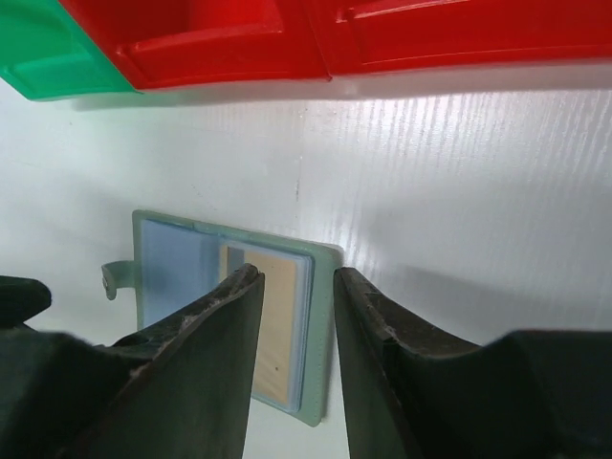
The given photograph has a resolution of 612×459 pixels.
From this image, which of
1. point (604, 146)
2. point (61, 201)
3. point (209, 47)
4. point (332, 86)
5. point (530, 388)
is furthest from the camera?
point (61, 201)

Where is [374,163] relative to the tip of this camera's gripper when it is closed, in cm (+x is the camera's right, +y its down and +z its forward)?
(3.7, -4.9, 3.2)

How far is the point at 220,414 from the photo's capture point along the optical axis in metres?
0.076

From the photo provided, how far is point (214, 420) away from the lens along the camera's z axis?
7.2 cm

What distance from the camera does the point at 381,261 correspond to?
7.31 inches

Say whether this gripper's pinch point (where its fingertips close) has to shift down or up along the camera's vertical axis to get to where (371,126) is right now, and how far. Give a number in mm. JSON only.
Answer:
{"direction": "up", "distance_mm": 66}

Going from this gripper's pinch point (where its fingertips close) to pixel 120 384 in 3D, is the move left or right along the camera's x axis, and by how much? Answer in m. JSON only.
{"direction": "left", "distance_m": 0.018}

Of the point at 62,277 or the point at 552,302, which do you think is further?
the point at 62,277

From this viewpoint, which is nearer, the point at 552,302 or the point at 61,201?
the point at 552,302

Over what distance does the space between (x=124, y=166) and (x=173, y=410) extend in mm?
254

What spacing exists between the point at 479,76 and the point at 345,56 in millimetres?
58

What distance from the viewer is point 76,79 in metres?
0.220

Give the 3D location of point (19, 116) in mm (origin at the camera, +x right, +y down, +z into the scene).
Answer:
(-259, -101, 338)

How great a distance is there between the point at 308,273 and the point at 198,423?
0.467 feet

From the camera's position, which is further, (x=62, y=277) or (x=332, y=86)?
(x=62, y=277)

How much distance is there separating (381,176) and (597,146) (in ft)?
0.274

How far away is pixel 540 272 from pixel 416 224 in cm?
5.4

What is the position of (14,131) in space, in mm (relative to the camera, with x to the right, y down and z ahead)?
(-268, -88, 345)

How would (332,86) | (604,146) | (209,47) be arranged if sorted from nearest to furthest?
(604,146)
(209,47)
(332,86)

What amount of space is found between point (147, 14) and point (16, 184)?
25.9 centimetres

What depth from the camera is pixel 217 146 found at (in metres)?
0.228

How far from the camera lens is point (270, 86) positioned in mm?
204

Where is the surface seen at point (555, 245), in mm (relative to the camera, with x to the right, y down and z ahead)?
(100, 7, 148)

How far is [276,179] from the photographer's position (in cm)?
21.0

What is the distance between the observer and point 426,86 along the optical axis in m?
0.165

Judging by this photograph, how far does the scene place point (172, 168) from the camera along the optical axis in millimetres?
250

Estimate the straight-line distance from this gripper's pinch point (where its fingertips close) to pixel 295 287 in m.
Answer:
0.063
